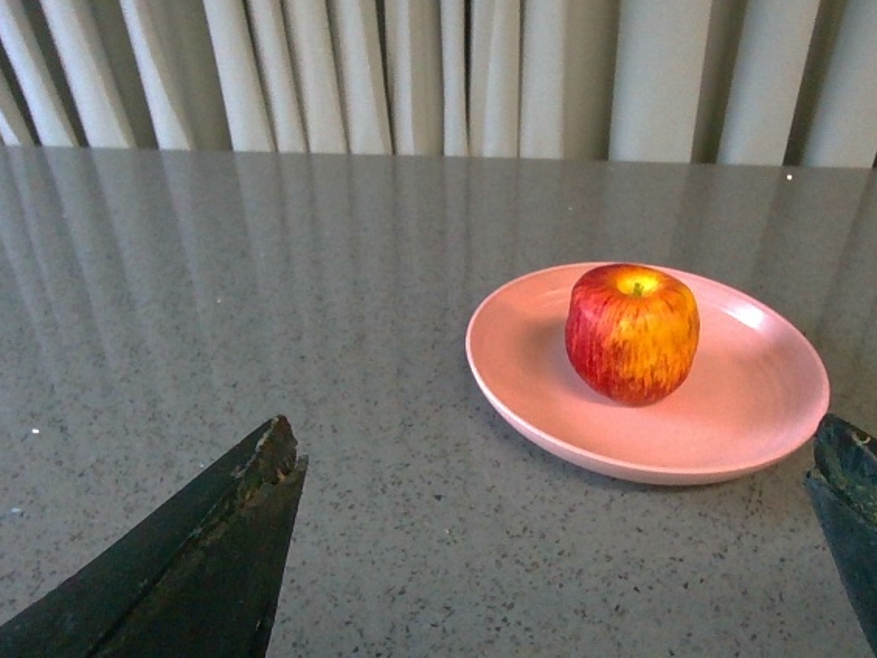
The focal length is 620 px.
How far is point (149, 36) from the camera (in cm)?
66.9
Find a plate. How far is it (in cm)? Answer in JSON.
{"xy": [753, 401], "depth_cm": 33.1}
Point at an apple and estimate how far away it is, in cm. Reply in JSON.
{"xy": [632, 328], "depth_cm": 29.6}
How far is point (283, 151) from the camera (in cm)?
73.1
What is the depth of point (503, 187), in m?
0.642
